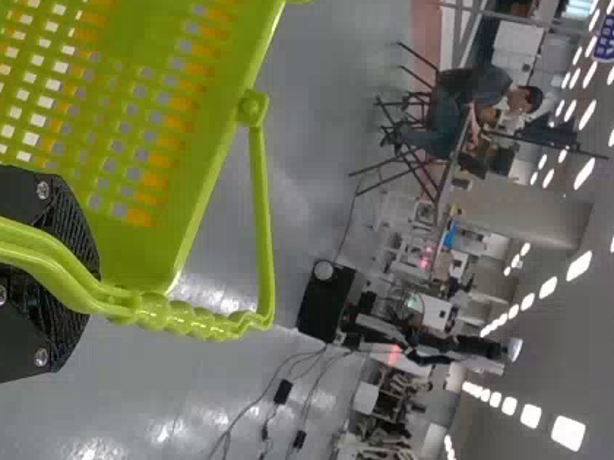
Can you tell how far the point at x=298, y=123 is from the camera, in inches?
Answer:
It's about 127.8 in away.
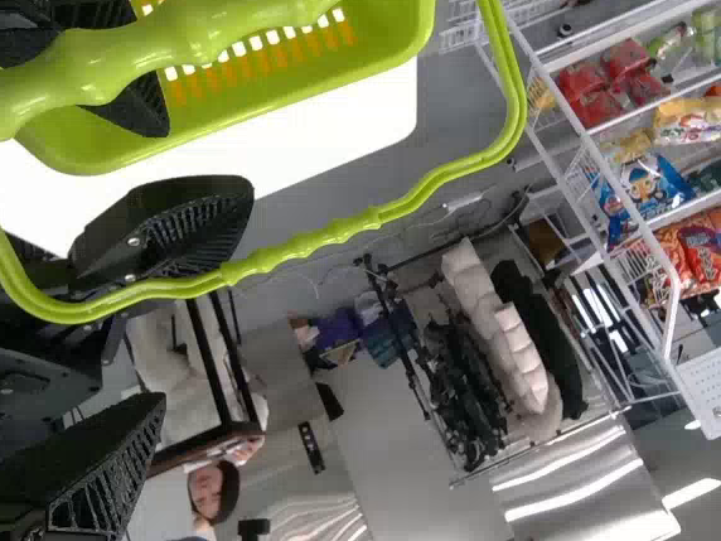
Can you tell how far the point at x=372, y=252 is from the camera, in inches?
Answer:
It's about 130.4 in away.
